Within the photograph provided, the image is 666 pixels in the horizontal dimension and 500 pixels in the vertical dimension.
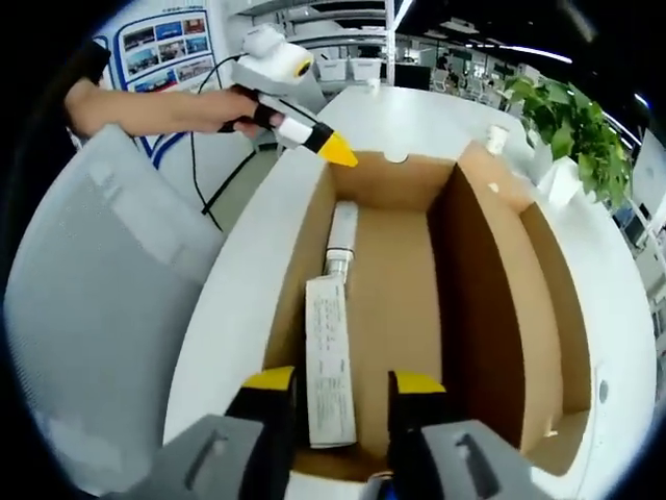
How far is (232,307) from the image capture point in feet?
0.728

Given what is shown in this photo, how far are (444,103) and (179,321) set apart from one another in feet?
4.169

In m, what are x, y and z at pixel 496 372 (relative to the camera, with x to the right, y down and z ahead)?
(0.107, 0.072, 0.112)

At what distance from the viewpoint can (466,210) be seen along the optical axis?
193 mm

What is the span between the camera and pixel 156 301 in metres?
0.191

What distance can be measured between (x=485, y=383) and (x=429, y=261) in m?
0.150

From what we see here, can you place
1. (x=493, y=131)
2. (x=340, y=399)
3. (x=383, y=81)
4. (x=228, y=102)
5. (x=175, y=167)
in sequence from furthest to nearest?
1. (x=383, y=81)
2. (x=175, y=167)
3. (x=493, y=131)
4. (x=228, y=102)
5. (x=340, y=399)

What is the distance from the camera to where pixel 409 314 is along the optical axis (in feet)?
0.672

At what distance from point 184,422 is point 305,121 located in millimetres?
343

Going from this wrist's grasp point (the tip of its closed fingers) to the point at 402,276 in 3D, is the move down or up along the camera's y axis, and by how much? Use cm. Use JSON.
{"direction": "up", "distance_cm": 4.6}

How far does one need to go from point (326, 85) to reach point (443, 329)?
2201 millimetres

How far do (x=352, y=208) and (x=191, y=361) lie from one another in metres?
0.259

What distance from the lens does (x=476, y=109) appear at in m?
0.785

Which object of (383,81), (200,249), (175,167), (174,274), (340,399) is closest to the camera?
(340,399)

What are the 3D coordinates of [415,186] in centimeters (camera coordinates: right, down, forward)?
(9.2, -10.2, 25.3)

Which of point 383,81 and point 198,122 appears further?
point 383,81

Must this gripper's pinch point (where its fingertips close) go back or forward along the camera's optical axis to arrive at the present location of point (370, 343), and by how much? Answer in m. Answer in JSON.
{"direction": "forward", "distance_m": 0.063}

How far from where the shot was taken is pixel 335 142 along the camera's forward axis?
0.209 m

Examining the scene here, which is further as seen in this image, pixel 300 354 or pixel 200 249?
pixel 200 249

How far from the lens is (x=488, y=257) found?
0.152 metres

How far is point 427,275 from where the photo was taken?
0.228m

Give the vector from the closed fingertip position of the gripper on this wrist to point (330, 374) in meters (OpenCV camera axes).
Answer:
(-0.019, 0.009, -0.005)

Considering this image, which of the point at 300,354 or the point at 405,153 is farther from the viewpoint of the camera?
the point at 405,153

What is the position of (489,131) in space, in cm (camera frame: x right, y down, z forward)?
(39.7, -36.8, 40.6)

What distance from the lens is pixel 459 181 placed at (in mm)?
209

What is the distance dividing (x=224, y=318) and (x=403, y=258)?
0.213 meters

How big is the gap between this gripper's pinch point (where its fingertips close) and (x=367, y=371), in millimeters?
61
